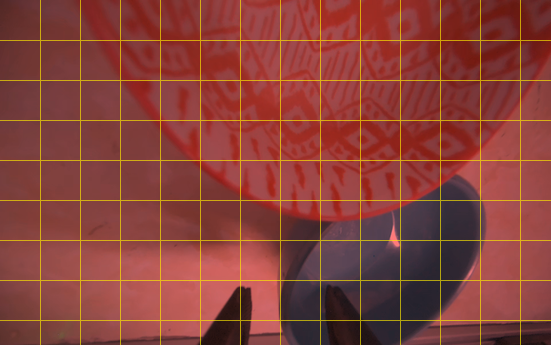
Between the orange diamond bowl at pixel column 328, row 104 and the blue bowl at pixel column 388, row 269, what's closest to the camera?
the orange diamond bowl
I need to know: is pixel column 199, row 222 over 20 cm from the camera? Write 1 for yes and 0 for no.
0
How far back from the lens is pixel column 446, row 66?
7.5 cm
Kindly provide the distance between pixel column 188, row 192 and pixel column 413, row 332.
15.8 cm
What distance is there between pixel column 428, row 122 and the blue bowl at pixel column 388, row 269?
10.2 cm
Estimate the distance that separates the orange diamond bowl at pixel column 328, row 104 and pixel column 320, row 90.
0.7 cm
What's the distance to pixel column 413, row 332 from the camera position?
12.3 cm
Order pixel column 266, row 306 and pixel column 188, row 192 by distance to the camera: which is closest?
pixel column 188, row 192
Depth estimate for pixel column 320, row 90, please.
8.7 cm
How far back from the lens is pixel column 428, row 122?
7.5 cm
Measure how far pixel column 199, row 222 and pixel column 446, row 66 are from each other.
12.8 cm
